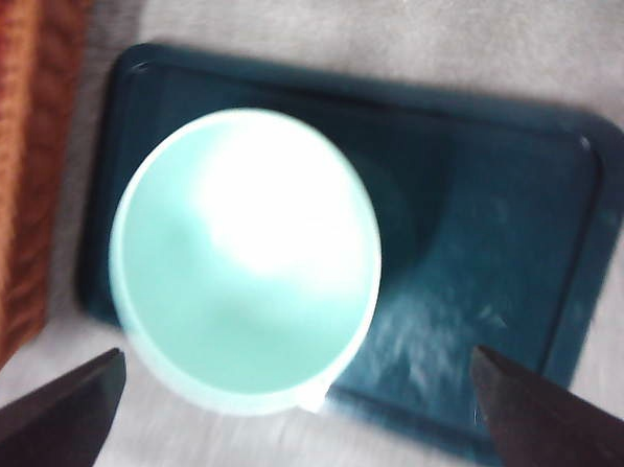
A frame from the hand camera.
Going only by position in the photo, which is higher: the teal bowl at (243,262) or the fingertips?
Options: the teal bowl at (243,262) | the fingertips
the teal bowl at (243,262)
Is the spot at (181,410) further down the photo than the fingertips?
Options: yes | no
yes
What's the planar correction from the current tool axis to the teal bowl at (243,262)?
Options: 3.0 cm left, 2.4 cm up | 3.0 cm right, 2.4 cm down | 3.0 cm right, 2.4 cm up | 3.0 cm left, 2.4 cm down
3.0 cm left, 2.4 cm down
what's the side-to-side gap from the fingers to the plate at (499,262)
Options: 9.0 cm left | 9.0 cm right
9.0 cm right
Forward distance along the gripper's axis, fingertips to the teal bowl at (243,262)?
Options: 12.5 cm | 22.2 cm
12.5 cm
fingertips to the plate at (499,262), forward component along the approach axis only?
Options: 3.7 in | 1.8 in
3.7 in
